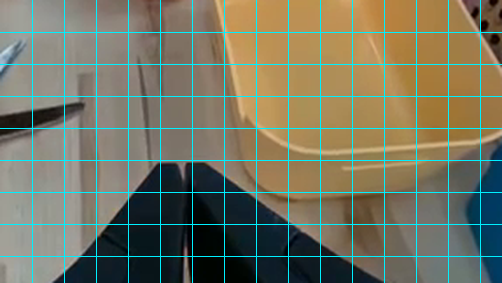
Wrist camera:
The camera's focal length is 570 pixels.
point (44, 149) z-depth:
34.8 cm.
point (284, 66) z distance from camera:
41.6 cm.
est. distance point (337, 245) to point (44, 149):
18.6 cm.
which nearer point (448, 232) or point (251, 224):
Point (251, 224).
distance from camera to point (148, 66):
39.7 cm.
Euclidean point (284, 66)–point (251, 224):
34.2 cm.
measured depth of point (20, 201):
32.7 cm.
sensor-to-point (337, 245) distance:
35.2 cm.
